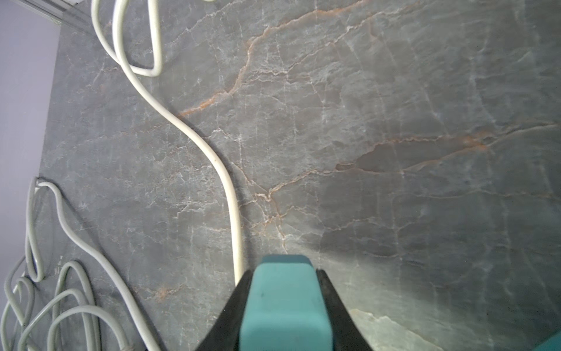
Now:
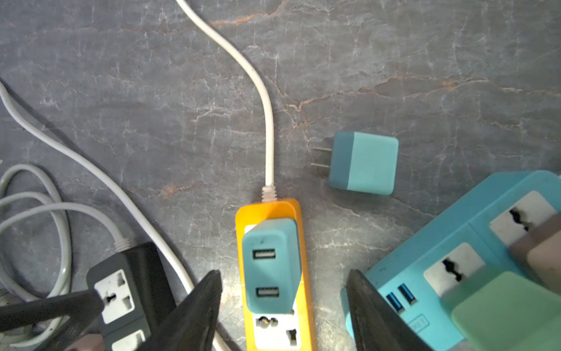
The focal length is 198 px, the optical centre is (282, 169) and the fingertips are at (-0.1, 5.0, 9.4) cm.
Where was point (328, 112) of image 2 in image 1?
[302, 200]
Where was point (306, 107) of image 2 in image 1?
[276, 195]
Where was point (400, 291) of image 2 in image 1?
out of view
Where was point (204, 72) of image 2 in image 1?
[179, 165]
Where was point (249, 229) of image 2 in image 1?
out of view
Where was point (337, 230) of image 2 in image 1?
out of view
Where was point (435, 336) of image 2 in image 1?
out of view
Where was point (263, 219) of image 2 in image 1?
out of view
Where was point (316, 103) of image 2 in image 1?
[286, 190]
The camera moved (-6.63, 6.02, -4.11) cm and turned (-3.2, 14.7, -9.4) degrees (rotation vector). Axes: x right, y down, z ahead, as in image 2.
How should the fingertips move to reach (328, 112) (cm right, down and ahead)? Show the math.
Match in image 1: (302, 200)
Lens distortion: small
Without the rotation = (302, 200) rotated by (3.2, -14.7, 9.4) degrees = (247, 188)
Disparity in x = 247 - 328 = -81 px
Pixels from centre = 247 - 282 = -35 px
Depth = (focal length * move right - pixels from centre * move ahead) / disparity = (198 * (-6.63) - (-35) * (-4.11)) / (-81) = (-1312.74 - 143.85) / (-81) = -1456.59 / (-81) = 18.0 cm
Right of the camera: about 4.1 cm
Down from the camera: about -4.8 cm
From the fingertips = (right, down, depth) - fingertips = (4.1, -4.8, 18.0) - (-0.1, 5.0, 9.4) = (4.2, -9.8, 8.6) cm
Between the fingers? no
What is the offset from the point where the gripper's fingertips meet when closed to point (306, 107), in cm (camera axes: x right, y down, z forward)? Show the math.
Match in image 1: (276, 195)
Lens distortion: small
Without the rotation = (276, 195) rotated by (3.2, -14.7, 9.4) degrees = (220, 179)
Disparity in x = 220 - 306 = -86 px
Pixels from centre = 220 - 282 = -62 px
Depth = (focal length * move right - pixels from centre * move ahead) / disparity = (198 * (-6.63) - (-62) * (-4.11)) / (-86) = (-1312.74 - 254.82) / (-86) = -1567.56 / (-86) = 18.2 cm
Right of the camera: about 2.2 cm
Down from the camera: about -5.3 cm
From the fingertips = (right, down, depth) - fingertips = (2.2, -5.3, 18.2) - (-0.1, 5.0, 9.4) = (2.3, -10.3, 8.8) cm
Between the fingers? no
